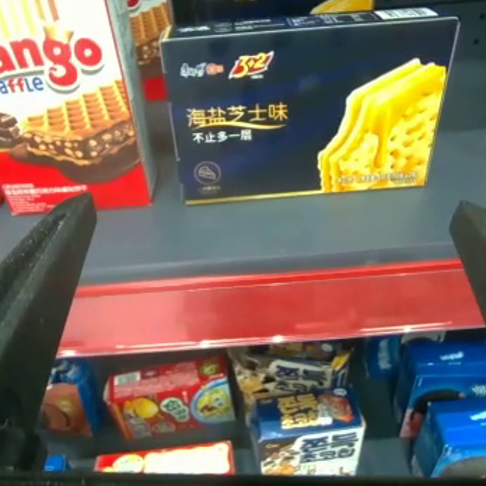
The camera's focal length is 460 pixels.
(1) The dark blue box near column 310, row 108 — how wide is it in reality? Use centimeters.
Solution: About 9.7 centimeters across.
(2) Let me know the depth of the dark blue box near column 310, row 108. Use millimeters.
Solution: About 249 millimeters.
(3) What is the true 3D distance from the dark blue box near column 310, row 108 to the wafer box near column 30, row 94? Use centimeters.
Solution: It comes to 14.6 centimeters.
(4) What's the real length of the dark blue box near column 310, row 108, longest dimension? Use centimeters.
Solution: Probably 14.9 centimeters.
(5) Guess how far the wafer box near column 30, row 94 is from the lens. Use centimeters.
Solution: The camera is 23.1 centimeters from the wafer box near column 30, row 94.
